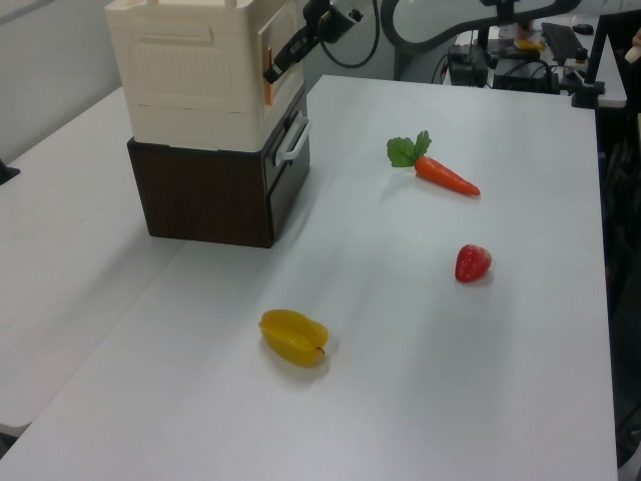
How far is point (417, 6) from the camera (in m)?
0.807
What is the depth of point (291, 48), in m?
0.959
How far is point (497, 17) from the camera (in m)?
0.807
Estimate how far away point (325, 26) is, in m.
0.950
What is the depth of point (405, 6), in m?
0.811
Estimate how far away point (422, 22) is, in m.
0.815
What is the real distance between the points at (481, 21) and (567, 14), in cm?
11.8
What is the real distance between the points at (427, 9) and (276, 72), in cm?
31.2
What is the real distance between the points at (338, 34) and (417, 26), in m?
0.183
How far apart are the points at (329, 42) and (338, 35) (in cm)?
1.8
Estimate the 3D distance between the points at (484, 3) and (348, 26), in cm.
23.5
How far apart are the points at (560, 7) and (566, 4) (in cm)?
0.8
